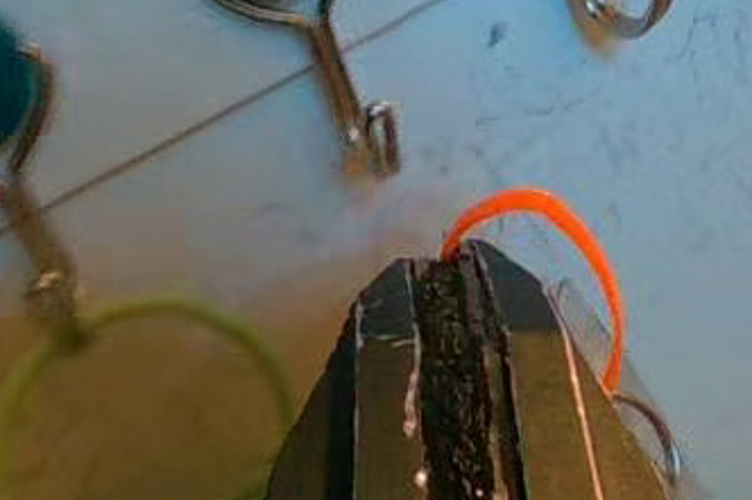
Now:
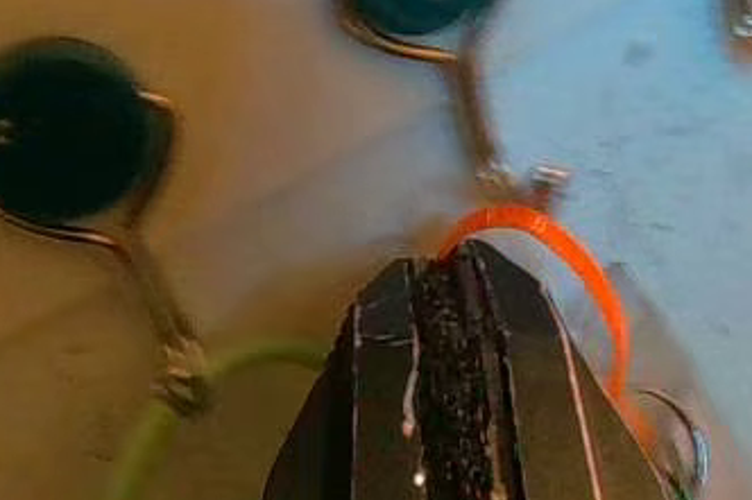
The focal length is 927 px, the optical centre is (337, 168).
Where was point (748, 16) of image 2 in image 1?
out of view
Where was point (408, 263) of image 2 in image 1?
on the gripper
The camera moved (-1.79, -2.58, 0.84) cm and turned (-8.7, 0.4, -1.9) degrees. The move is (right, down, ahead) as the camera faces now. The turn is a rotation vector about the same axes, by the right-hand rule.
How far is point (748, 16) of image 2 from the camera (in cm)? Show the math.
In image 1: out of view, so can't triangulate
Depth by eye: about 13.3 cm
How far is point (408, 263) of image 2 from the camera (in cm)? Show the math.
In image 1: it moves with the camera, so can't triangulate
Depth by eye: about 9.7 cm
